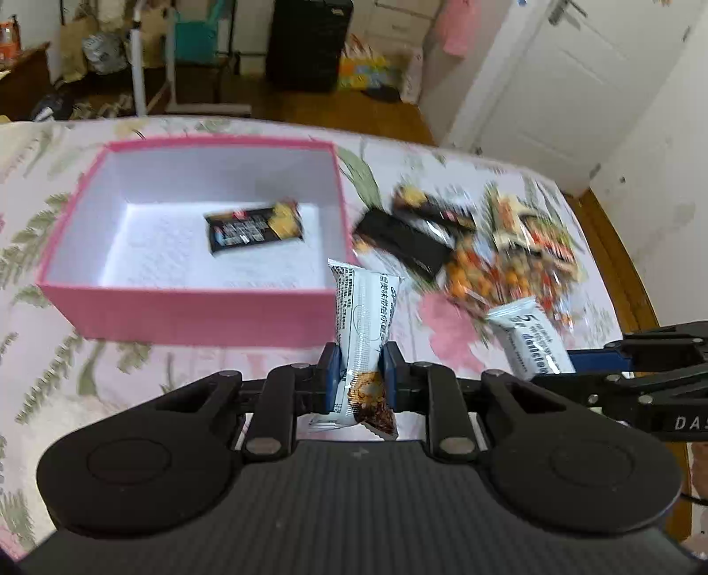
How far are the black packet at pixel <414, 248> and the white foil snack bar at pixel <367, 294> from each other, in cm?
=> Roughly 27 cm
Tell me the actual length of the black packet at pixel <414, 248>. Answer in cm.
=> Roughly 12 cm
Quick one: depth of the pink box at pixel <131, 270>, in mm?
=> Roughly 325 mm
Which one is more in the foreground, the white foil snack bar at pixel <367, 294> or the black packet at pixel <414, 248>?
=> The white foil snack bar
